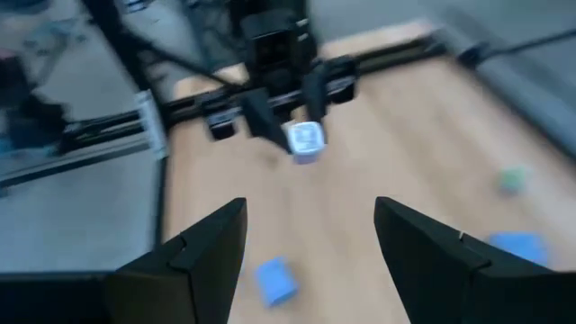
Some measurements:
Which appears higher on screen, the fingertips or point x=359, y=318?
the fingertips

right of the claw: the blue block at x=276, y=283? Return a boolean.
false

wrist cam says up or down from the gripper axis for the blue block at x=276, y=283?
down

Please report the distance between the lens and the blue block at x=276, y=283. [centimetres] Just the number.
42.0

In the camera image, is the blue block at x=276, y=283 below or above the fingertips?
below

